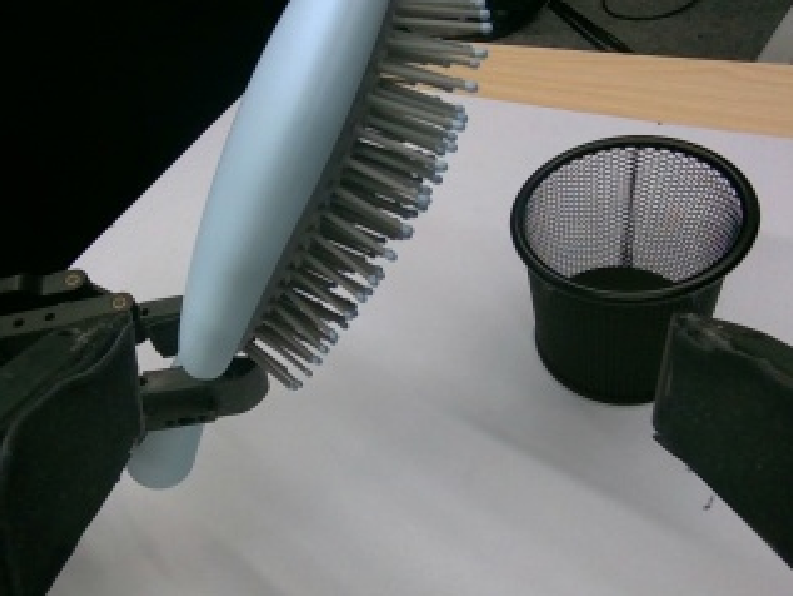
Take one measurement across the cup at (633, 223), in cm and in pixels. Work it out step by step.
Real span ≈ 12.0 cm
Opposite edges: (548, 366), (682, 143)
Apparent span = sqrt((682 - 548)^2 + (366 - 143)^2) = 260 px
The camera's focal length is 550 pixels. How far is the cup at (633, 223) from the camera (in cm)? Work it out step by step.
Distance from the camera = focal length * real span / apparent span = 550 * 12.0 / 260 = 25.4 cm
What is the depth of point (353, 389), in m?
0.33
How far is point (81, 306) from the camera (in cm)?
18.8
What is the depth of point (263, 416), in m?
0.34
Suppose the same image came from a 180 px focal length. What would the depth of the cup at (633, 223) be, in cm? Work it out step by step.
Distance from the camera = focal length * real span / apparent span = 180 * 12.0 / 260 = 8.3 cm
